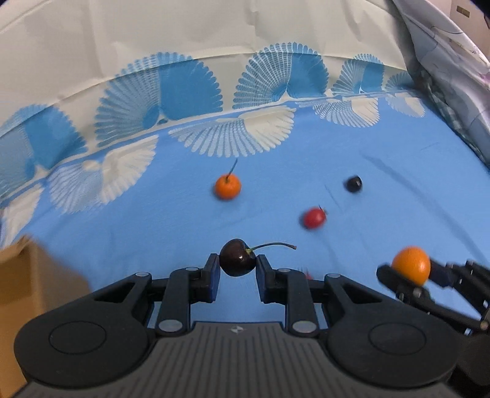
Q: To centre the small orange fruit at (412,261) in the next shot, should the wrist yaw left or right?
A: right
Q: One person says the small orange fruit at (412,261) is left of the dark fruit at (237,257) in the camera view; another says right. Which word did the correct person use: left or right?
A: right
Q: Which wording, farther from or closer to, turns 'the small orange fruit at (412,261) is ___ the lens than the red fruit at (315,216)' into a correct statement?
A: closer to
Q: To make the red fruit at (315,216) as far from the camera as the small orange fruit at (412,261), which way would the red fruit at (315,216) need to move, away from the camera or toward the camera?
A: toward the camera
